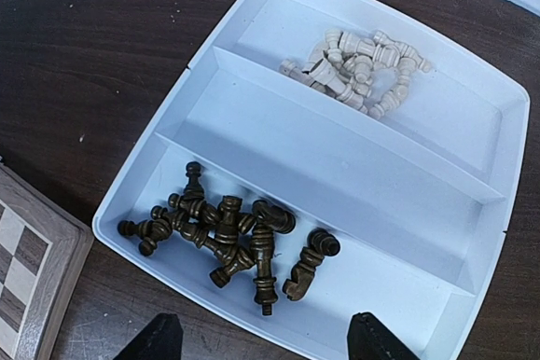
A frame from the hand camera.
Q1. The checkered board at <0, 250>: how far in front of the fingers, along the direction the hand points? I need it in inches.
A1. 3.6

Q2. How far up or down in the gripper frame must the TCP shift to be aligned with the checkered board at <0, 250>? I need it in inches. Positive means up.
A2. -2.4

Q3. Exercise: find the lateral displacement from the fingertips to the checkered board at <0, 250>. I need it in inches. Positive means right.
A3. -8.8

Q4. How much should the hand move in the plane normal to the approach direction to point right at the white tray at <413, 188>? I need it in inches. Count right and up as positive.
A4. 4.7, -0.9

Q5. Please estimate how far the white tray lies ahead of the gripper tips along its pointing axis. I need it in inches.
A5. 5.5

